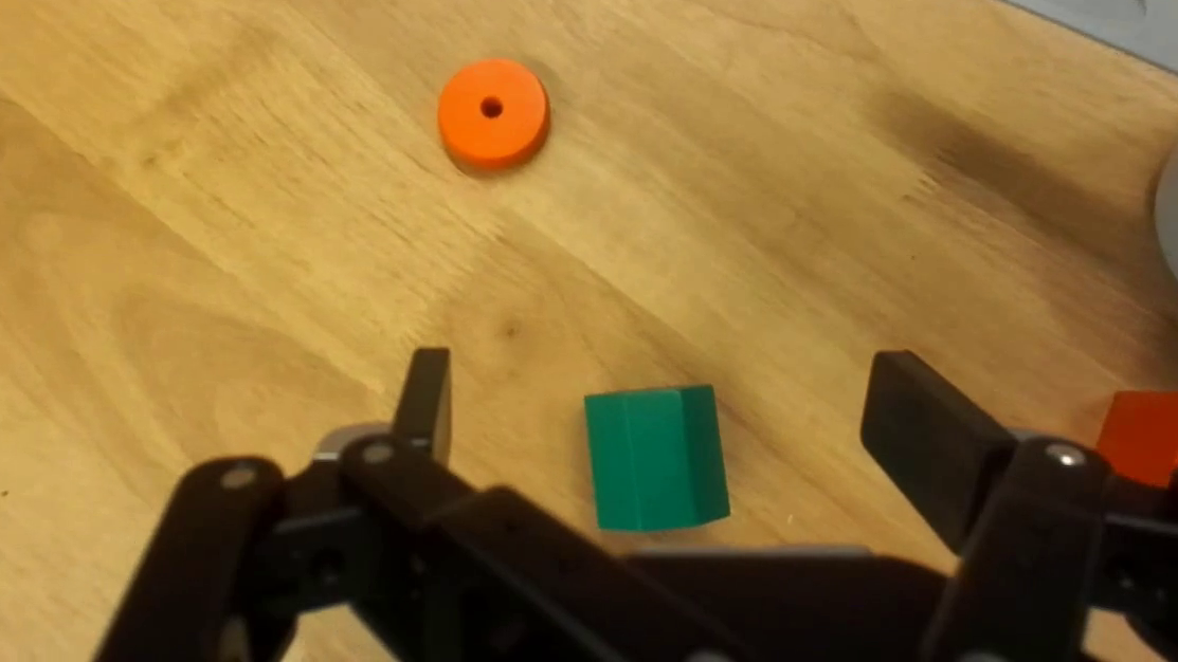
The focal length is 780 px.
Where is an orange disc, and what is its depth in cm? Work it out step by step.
Pixel: (491, 103)
Edges: (438, 114), (548, 114)
Apparent size = 548 - 438 = 110 px
True size ≈ 3.6 cm
Depth = focal length · true size / apparent size = 780 · 3.6 / 110 = 25.5 cm
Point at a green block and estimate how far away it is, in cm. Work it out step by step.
Pixel: (660, 491)
Edges: (649, 391), (665, 529)
Apparent size = √((665 - 649)² + (529 - 391)²) = 139 px
True size ≈ 3.7 cm
Depth = focal length · true size / apparent size = 780 · 3.7 / 139 = 20.8 cm
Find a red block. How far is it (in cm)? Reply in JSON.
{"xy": [1140, 443], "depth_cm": 21.7}
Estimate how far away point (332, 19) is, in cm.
27.5
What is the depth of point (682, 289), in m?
0.251
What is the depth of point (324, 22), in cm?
27.6
